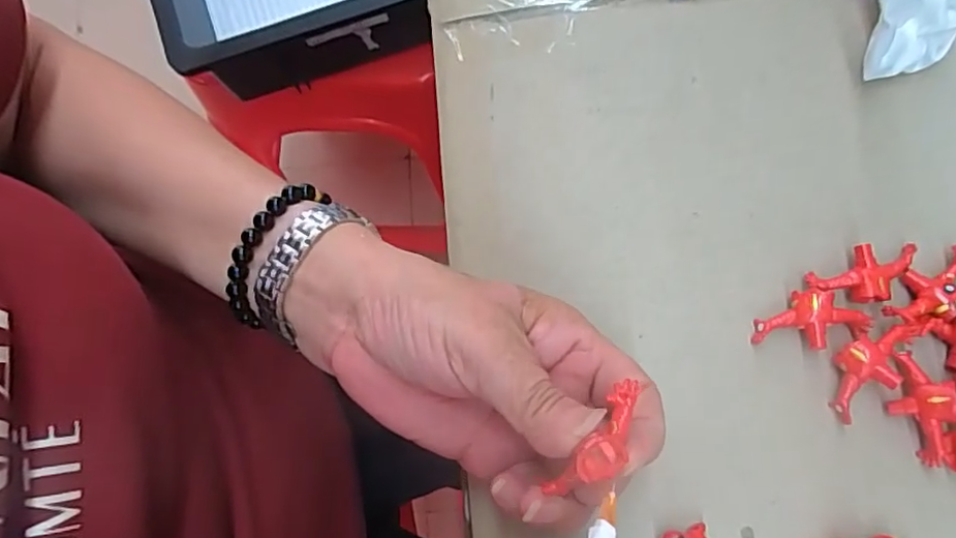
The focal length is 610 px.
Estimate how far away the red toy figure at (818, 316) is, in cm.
26.3
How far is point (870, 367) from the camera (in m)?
0.25
